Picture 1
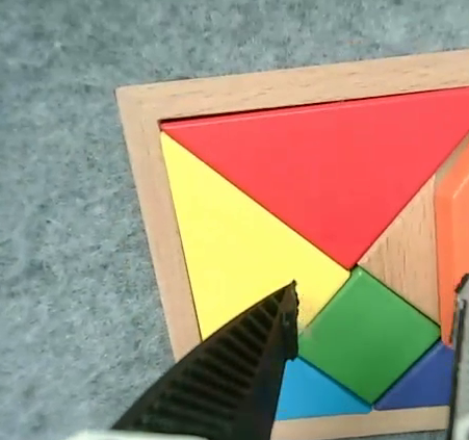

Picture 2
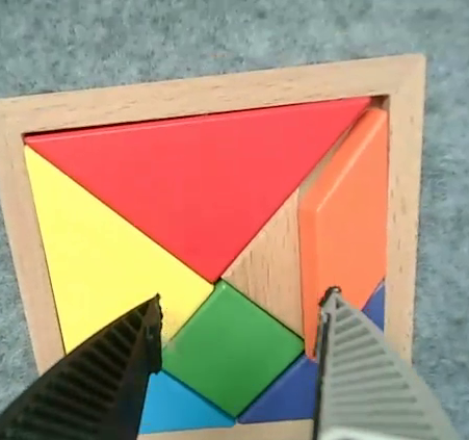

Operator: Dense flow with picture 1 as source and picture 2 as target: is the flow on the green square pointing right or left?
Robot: left
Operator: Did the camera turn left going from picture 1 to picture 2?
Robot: no
